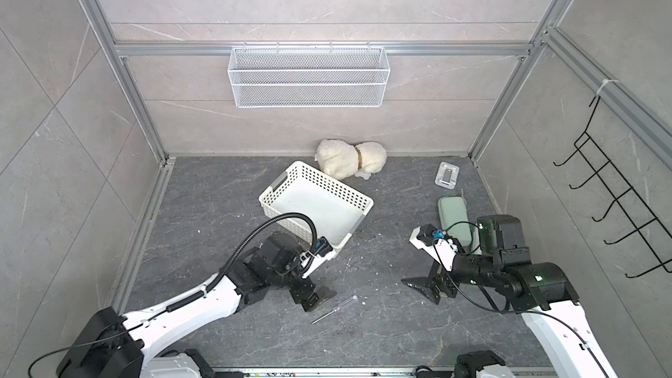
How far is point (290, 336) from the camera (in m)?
0.83
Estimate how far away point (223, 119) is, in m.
1.15
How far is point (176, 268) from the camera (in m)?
0.95
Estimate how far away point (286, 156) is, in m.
1.24
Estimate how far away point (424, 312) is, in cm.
86.9
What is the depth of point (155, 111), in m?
1.12
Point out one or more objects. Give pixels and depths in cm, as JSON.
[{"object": "clear handle screwdriver", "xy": [353, 298], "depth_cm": 88.0}, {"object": "small clear plastic case", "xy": [447, 172], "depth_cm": 116.0}, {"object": "cream plush toy", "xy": [340, 159], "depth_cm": 108.8}]
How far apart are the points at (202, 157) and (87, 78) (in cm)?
45.2
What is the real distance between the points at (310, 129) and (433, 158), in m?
0.48
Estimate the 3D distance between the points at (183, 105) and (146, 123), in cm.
14.4
